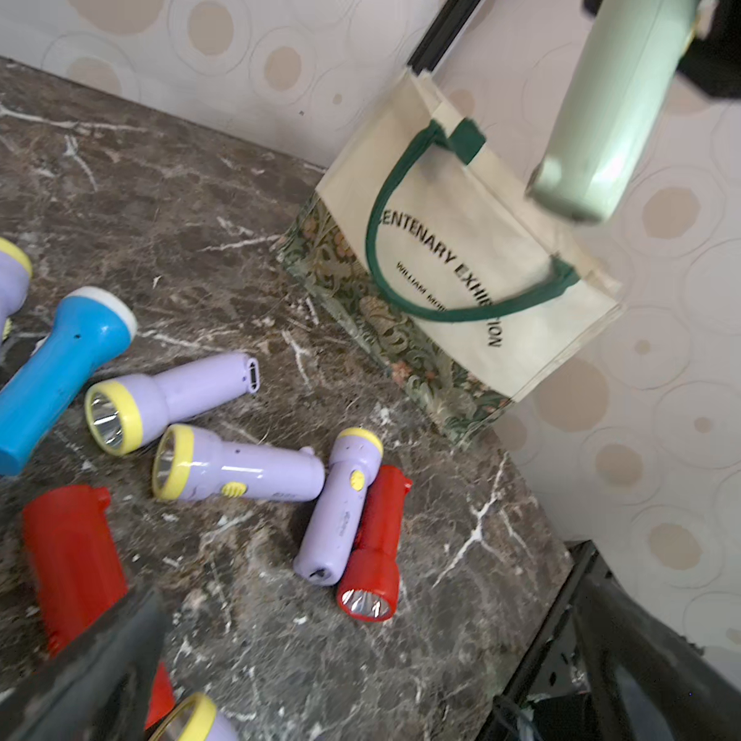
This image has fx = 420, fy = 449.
> Relative to the gripper, is the blue flashlight at <92, 333> on the left? (yes/no)
Yes.
> Straight-line distance, gripper fingertips to the red flashlight at <368, 590>?
roughly 22.0 centimeters
> Depth estimate for the blue flashlight at <92, 333>, please.
Around 26.9 centimeters.
> Is the lilac flashlight at <355, 459> left or right of the robot hand?
It's left for the lilac flashlight at <355, 459>.
> What's the forward offset of the lilac flashlight at <355, 459> from the fingertips along the tool axis?
22.1 centimeters or so.
